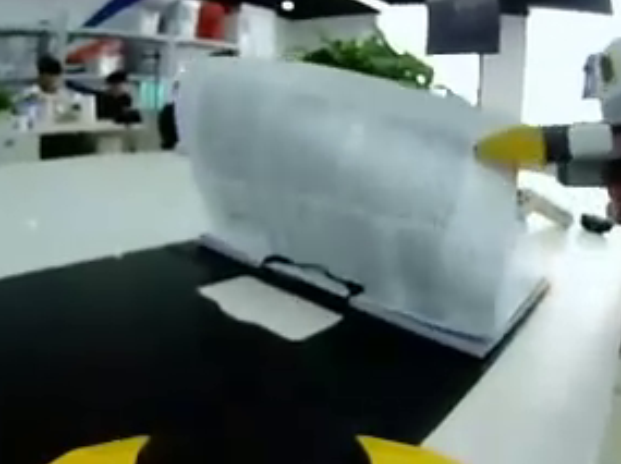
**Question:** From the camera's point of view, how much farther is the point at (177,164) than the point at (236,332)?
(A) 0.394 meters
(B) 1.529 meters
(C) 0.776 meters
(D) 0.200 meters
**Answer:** (C)

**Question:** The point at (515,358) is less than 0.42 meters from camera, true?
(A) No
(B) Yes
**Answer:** (B)

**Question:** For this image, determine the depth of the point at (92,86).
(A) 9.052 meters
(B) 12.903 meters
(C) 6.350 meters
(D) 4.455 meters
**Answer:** (D)

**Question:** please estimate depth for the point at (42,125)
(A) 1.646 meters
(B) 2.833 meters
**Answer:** (B)

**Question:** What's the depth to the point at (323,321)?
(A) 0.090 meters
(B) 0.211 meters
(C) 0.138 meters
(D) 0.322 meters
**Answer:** (D)

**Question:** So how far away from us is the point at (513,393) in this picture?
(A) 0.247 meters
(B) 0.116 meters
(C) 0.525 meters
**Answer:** (A)

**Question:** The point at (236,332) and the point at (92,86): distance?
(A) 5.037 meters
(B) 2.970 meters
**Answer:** (A)

